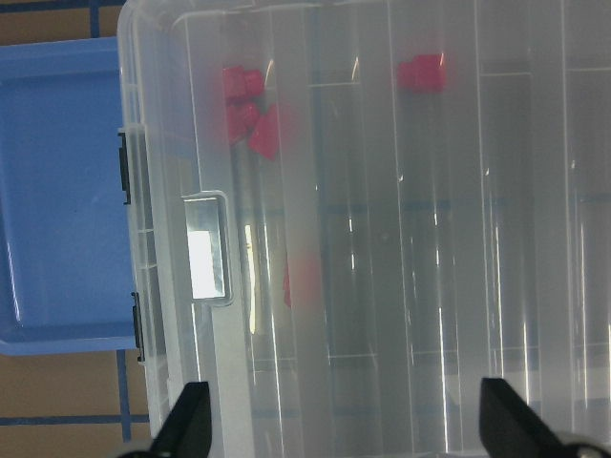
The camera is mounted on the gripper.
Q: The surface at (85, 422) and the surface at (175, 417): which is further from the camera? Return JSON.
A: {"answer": "surface at (85, 422)"}
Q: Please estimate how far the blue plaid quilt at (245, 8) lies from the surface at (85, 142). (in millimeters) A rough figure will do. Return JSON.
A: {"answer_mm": null}
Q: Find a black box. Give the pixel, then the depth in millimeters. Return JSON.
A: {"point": null, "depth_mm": null}
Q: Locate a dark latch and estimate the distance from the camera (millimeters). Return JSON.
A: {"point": [124, 167], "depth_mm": 299}
